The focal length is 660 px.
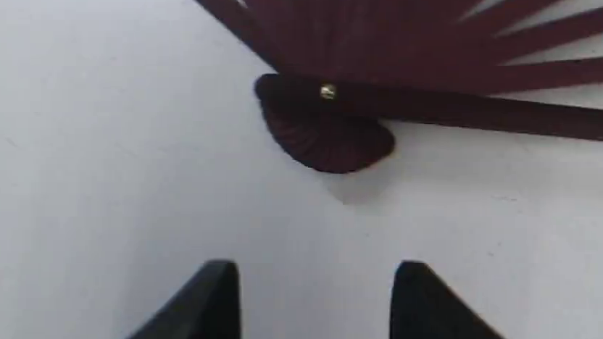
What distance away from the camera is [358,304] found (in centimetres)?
23.0

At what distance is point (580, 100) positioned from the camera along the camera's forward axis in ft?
0.705

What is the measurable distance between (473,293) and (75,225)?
5.85 inches

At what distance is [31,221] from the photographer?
25.8 cm

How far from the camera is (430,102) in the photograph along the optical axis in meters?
0.203

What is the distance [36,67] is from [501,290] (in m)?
0.192

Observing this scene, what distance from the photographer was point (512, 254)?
0.220 meters

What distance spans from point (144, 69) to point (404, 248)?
0.117m

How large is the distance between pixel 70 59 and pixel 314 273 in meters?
0.125

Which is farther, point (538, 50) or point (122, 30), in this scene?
point (122, 30)

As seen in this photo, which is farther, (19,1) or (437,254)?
(19,1)

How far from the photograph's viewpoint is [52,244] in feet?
0.840

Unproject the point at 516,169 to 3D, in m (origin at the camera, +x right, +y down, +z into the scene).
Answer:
(0.072, 0.000, 0.220)

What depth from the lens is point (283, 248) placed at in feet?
0.777

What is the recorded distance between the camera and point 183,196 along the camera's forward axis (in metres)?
0.245

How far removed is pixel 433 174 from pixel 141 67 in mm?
116

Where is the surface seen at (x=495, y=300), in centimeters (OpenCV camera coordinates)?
(6.5, 4.4, 22.0)

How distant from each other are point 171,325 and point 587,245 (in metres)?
0.166

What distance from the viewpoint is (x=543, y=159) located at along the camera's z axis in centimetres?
21.8

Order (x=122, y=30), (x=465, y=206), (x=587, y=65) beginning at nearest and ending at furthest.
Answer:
(x=587, y=65), (x=465, y=206), (x=122, y=30)

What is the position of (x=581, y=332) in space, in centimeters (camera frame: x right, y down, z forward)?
(9.1, 5.3, 21.4)

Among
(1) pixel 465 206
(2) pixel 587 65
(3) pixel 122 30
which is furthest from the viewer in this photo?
(3) pixel 122 30
